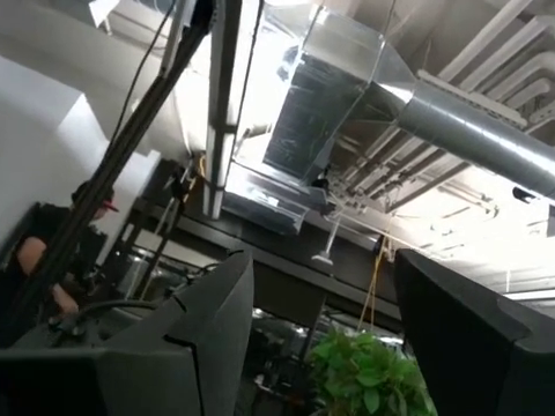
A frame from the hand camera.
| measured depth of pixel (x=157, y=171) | 423.8 cm |
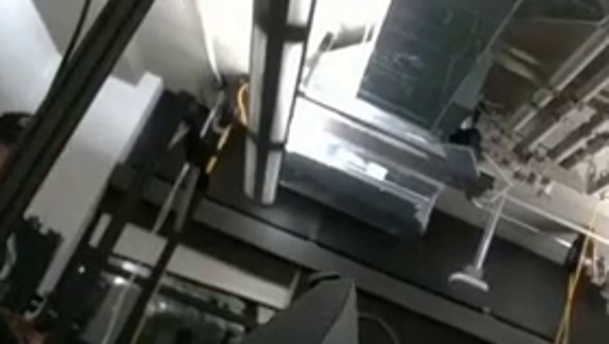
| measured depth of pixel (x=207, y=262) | 481.1 cm |
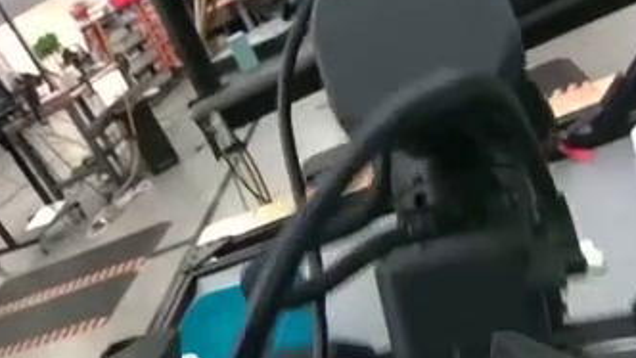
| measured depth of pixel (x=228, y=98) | 103.6 cm |
